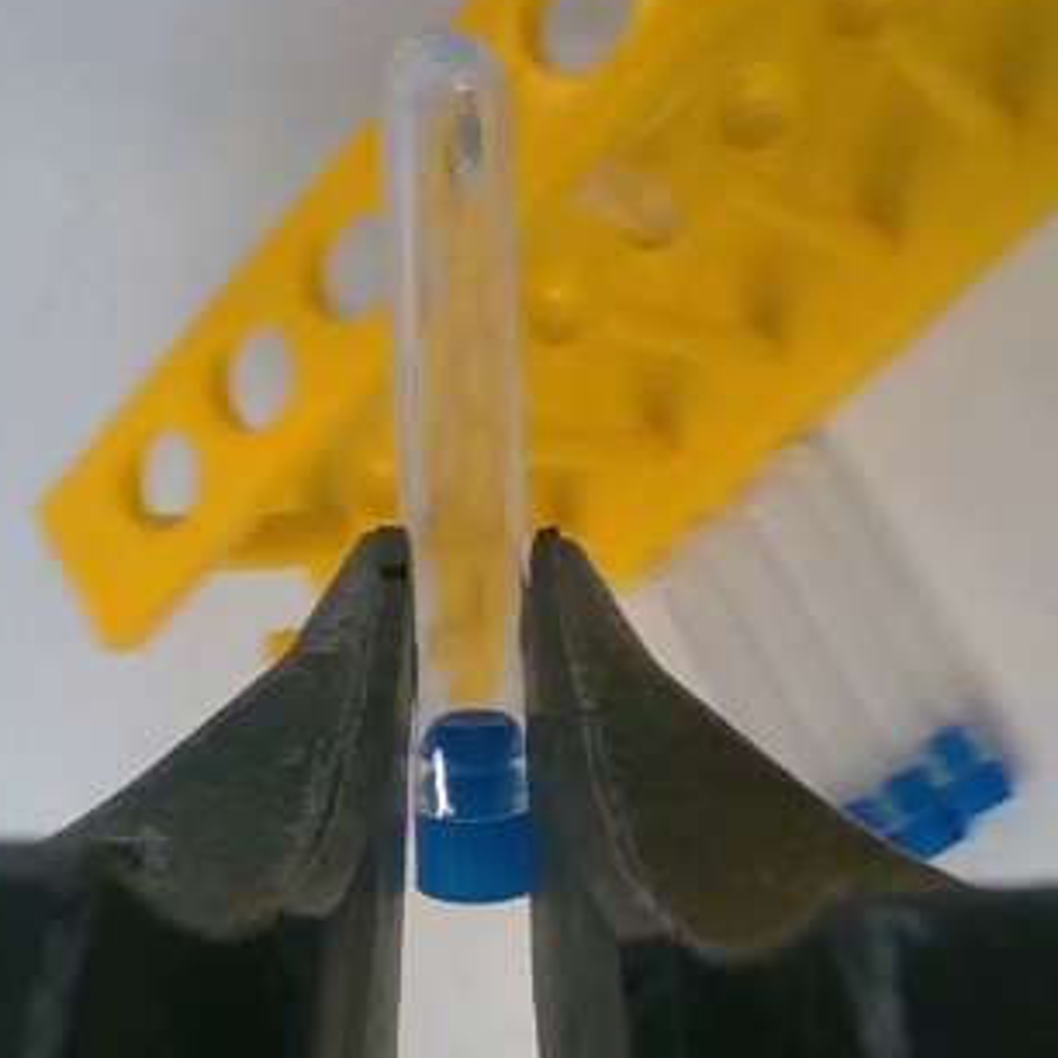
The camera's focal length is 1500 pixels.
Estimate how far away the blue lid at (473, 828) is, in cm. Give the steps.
Actual size ≈ 1.6 cm
Edge pixels: (473, 710), (473, 904)
Apparent size = 904 − 710 = 194 px
Distance = focal length × actual size / apparent size = 1500 × 1.6 / 194 = 12.4 cm
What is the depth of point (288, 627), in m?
0.398
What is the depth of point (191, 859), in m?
0.073
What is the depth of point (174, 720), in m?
0.419
